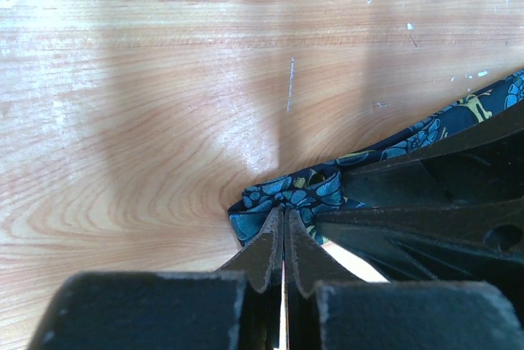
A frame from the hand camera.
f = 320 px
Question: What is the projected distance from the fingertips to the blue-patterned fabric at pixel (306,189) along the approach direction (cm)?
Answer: 0.8 centimetres

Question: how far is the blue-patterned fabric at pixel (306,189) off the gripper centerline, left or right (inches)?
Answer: right by 0.4 inches

